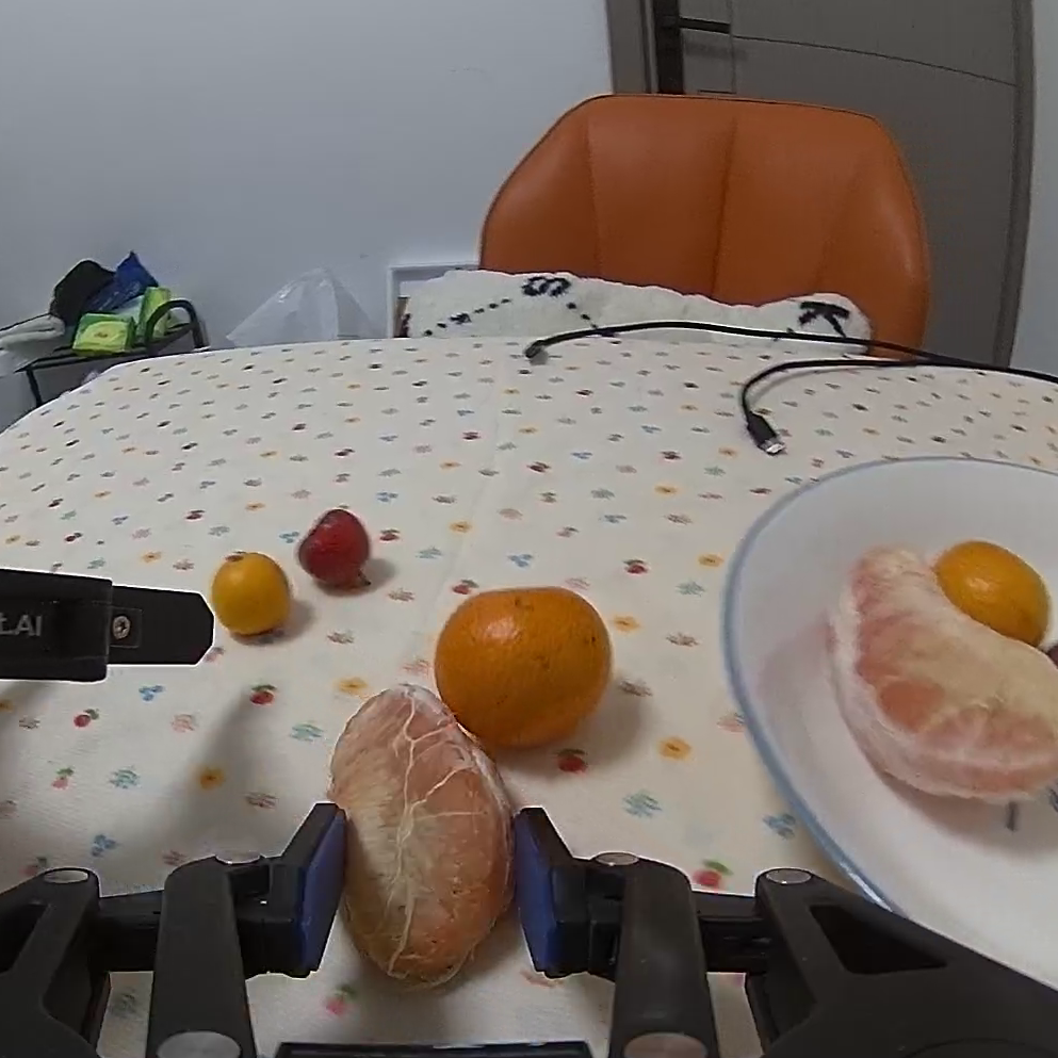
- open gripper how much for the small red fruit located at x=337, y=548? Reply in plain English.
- Approximately 21 millimetres.
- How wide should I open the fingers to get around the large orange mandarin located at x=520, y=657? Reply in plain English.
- About 42 millimetres across.
